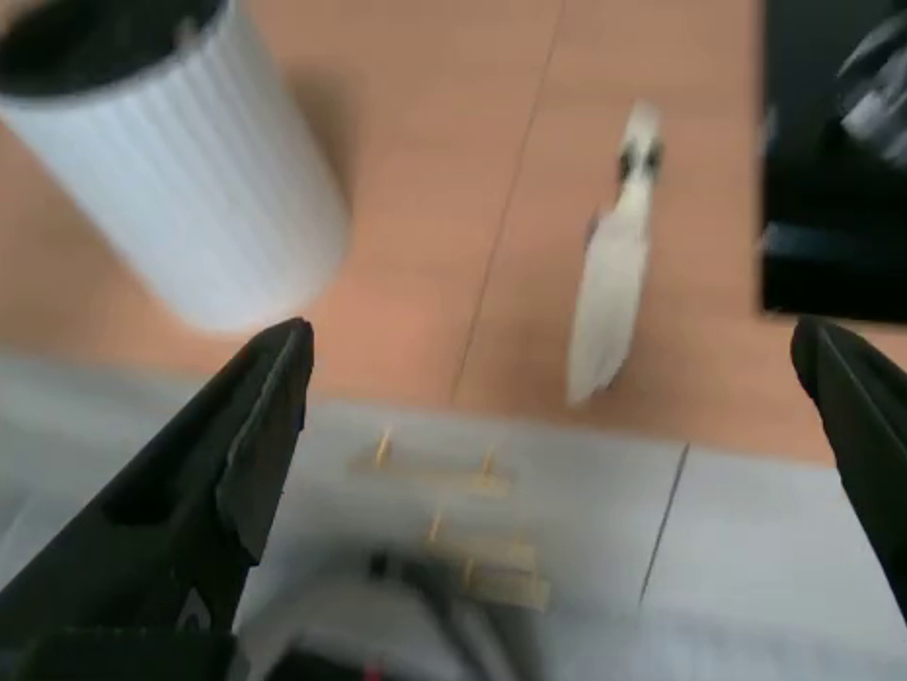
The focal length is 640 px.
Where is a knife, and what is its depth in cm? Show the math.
Position in the image: (611, 274)
Edge pixels: (586, 250), (645, 260)
Size in pixels = sqrt((645 - 586)**2 + (260 - 250)**2) = 60 px
True size ~ 4.2 cm
Depth = focal length * true size / size in pixels = 640 * 4.2 / 60 = 44.8 cm
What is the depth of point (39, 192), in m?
0.572
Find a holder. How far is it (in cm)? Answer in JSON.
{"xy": [180, 166], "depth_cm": 36.1}
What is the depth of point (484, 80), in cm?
56.7
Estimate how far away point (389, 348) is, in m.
0.446
